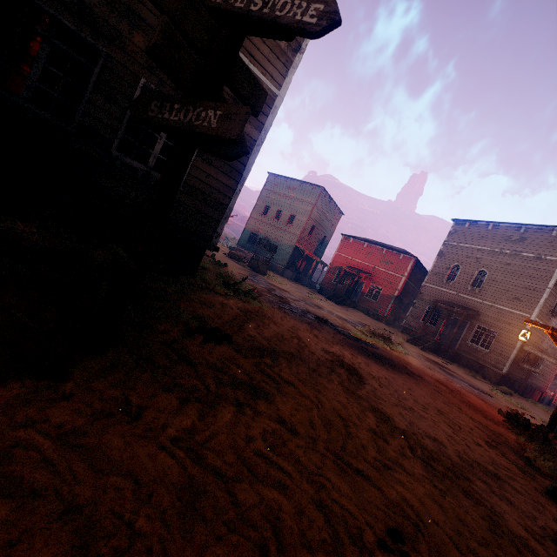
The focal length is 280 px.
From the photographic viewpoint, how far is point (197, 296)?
18.6 feet

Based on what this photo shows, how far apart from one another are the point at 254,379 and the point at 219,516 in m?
1.71

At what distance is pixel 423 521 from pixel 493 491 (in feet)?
6.04

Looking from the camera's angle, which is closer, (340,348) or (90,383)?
(90,383)

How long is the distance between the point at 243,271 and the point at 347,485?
13.5 metres

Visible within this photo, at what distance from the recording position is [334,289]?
28.1 metres

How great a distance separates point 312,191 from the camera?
3231 centimetres

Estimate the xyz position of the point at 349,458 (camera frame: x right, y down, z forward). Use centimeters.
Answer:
(64, 162, 251)

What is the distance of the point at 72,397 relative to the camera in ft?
5.89

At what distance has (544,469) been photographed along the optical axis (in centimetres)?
493

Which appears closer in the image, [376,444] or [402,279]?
[376,444]

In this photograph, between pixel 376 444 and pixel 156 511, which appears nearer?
pixel 156 511

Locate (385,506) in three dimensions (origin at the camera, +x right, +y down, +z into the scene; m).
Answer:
(0.83, 1.78, 2.18)

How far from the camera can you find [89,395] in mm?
1863

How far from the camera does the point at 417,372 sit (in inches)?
371

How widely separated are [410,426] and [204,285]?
5321mm

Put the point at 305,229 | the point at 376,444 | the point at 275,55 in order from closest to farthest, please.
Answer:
the point at 376,444 < the point at 275,55 < the point at 305,229

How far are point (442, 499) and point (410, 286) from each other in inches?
1101

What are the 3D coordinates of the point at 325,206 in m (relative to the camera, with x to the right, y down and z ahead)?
(5.80, -8.78, 34.06)

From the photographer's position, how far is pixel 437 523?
2254 millimetres

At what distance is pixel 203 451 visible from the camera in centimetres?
182

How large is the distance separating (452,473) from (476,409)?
5.99 metres

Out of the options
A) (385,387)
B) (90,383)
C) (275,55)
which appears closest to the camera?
(90,383)
